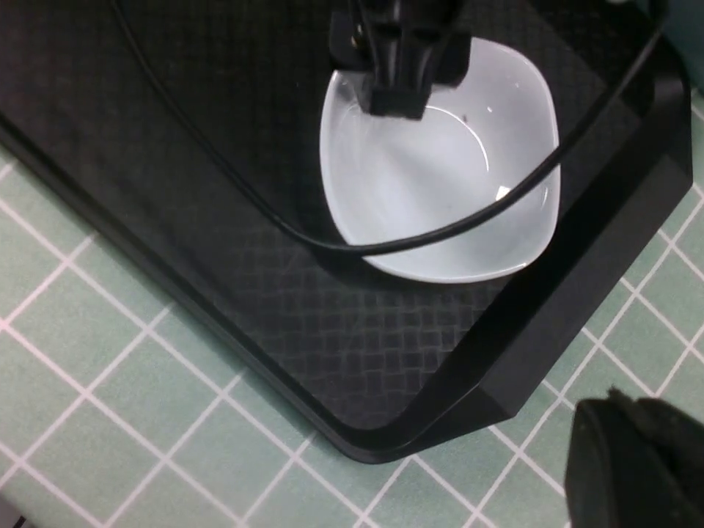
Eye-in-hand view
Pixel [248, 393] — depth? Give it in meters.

0.333 m

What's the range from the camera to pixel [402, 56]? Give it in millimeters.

253 mm

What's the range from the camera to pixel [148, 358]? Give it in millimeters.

323 mm

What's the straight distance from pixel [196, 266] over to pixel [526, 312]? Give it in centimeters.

17.1 cm

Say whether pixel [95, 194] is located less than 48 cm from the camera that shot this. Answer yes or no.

yes

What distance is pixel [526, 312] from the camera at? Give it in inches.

13.6 in

